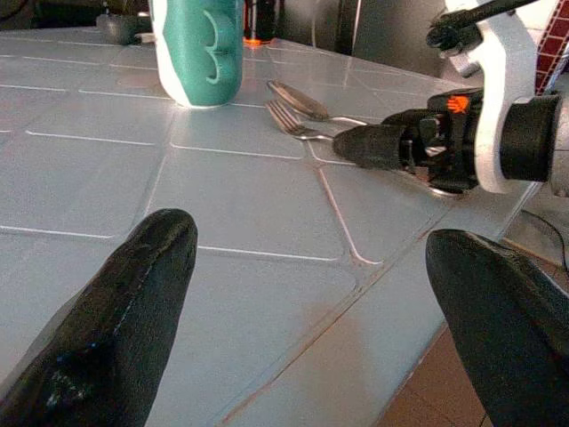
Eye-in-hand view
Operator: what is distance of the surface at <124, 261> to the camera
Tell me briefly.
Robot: That's 0.07m.
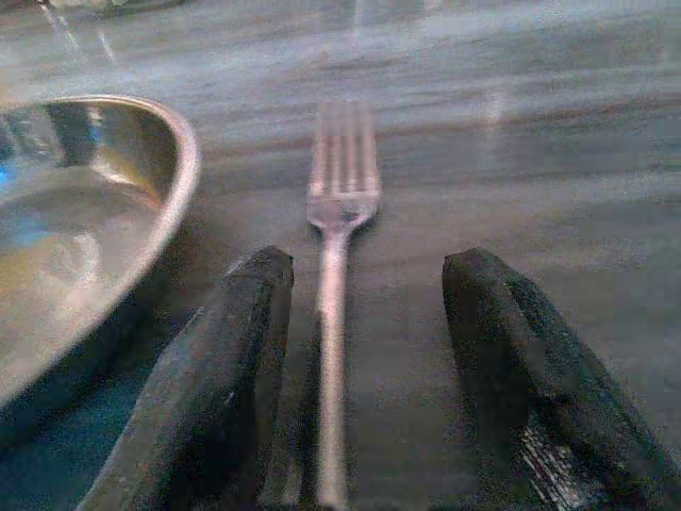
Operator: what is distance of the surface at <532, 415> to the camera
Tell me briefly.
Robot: That's 0.06m.
